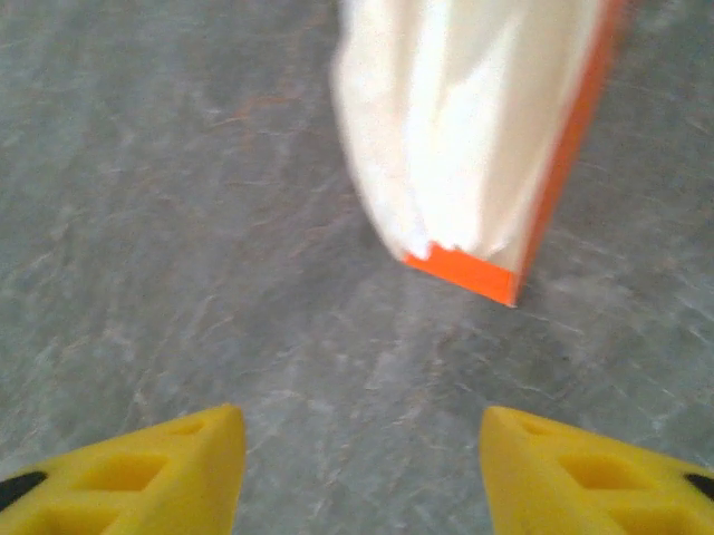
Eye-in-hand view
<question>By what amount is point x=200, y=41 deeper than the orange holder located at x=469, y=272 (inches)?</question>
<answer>2.6</answer>
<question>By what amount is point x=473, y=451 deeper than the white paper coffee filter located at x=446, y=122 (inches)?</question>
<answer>2.3</answer>
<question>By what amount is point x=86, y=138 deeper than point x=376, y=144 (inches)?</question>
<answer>5.6</answer>
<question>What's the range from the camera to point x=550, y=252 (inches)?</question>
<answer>7.4</answer>
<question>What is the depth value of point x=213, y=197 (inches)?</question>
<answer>9.6</answer>
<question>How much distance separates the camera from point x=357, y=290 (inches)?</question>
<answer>8.4</answer>
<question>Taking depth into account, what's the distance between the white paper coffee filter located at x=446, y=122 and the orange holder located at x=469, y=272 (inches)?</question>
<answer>3.1</answer>
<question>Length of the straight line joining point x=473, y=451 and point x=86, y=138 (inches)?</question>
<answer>11.6</answer>
